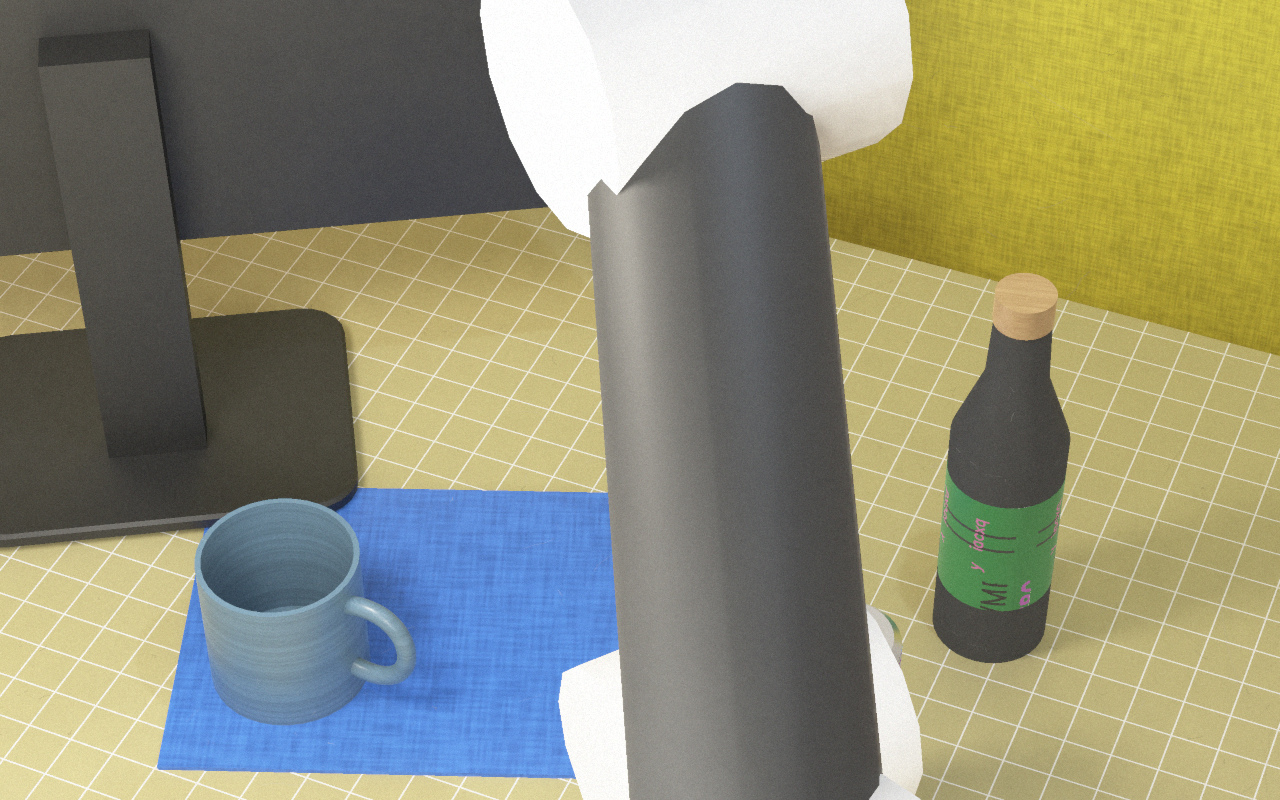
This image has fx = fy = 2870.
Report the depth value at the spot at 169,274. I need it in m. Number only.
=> 1.52
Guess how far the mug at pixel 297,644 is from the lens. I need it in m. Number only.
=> 1.44
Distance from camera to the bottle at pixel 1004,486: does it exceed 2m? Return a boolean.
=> False
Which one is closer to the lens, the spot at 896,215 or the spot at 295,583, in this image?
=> spot at 295,583
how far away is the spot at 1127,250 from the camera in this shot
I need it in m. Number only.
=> 1.80
